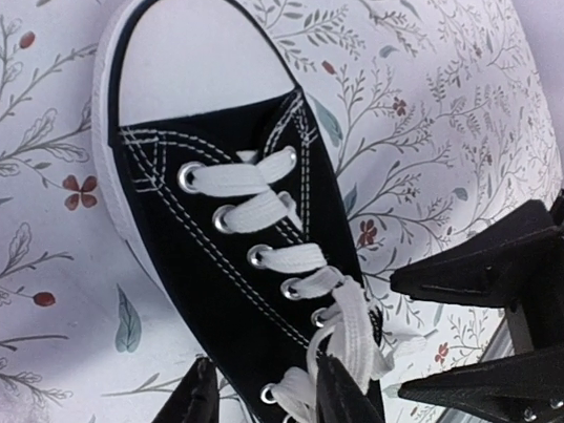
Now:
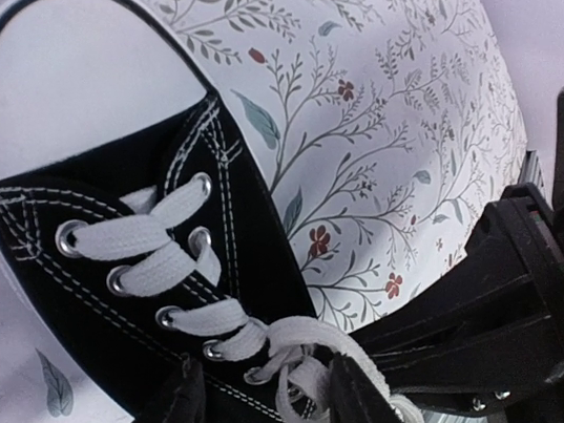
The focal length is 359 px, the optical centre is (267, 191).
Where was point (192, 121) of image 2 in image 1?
[286, 104]
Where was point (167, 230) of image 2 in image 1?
[265, 183]
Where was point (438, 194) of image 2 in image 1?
[473, 212]
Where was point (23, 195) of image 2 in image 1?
[157, 137]
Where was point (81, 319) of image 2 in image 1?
[180, 249]
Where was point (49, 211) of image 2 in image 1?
[177, 152]
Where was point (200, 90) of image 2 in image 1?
[290, 84]
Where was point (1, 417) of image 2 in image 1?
[69, 345]
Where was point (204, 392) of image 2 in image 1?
[269, 330]
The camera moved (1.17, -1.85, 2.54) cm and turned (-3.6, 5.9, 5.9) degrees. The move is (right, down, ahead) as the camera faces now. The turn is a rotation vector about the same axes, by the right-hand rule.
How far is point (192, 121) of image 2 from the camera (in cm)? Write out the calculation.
In image 1: (286, 104)
Lens distortion: small
Without the rotation = (286, 104) rotated by (3.6, -5.9, -5.9) degrees = (239, 80)
Shift in x = 239 - 192 = 47 px
Pixels from centre = 239 - 267 = -28 px
Depth = (focal length · move right - pixels from centre · move ahead) / shift = (359 · 1.17 - (-28) · 2.54) / 47 = (420.03 - (-71.12)) / 47 = 491.15 / 47 = 10.4 cm
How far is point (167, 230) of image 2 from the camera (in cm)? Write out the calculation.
In image 1: (265, 183)
Lens distortion: small
Without the rotation = (265, 183) rotated by (3.6, -5.9, -5.9) degrees = (226, 162)
Shift in y = 162 - 230 = -68 px
Pixels from centre = 162 - 191 = -29 px
Depth = (focal length · move down - pixels from centre · move ahead) / shift = (359 · (-1.85) - (-29) · 2.54) / (-68) = (-664.15 - (-73.66)) / (-68) = -590.49 / (-68) = 8.7 cm
